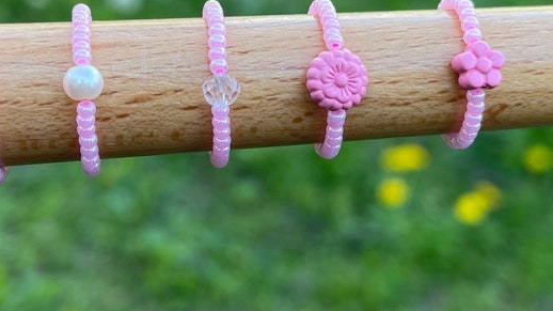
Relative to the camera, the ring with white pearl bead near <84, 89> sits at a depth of 12.5 centimeters.
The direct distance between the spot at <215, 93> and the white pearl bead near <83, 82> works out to 1.7 centimeters.
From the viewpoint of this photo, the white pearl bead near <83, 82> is 12.5 centimeters away.
